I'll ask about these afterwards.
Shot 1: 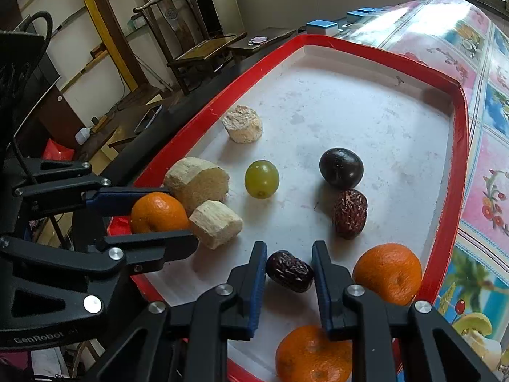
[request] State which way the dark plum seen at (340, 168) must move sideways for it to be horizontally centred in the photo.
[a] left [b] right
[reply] [a]
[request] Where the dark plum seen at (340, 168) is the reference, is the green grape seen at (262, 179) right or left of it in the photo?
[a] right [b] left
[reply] [b]
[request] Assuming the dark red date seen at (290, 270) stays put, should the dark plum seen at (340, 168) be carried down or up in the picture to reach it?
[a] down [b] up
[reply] [a]
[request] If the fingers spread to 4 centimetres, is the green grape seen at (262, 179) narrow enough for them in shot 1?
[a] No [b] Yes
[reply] [b]
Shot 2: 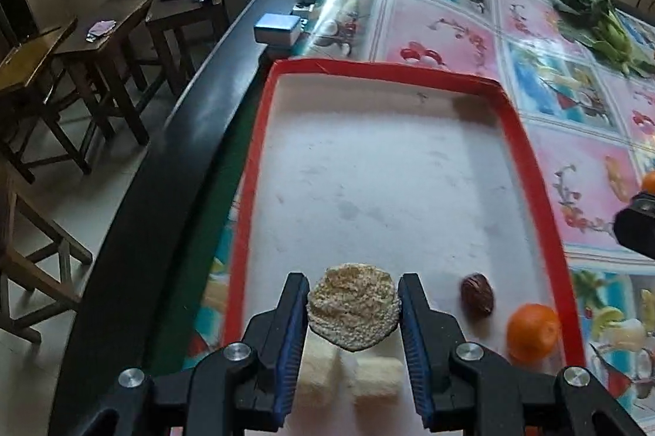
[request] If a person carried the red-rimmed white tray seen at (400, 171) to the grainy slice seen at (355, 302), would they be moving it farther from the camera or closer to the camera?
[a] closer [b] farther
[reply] [a]
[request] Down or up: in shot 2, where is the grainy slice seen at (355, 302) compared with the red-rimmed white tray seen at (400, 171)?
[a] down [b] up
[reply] [a]
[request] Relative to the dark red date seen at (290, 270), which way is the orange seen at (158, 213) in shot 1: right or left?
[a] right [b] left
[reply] [b]
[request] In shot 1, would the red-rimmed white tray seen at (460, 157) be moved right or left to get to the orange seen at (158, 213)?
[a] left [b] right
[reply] [a]
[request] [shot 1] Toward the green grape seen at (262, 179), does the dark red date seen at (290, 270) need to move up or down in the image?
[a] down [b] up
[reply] [b]
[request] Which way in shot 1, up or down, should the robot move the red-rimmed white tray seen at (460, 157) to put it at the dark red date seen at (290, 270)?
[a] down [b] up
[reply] [a]
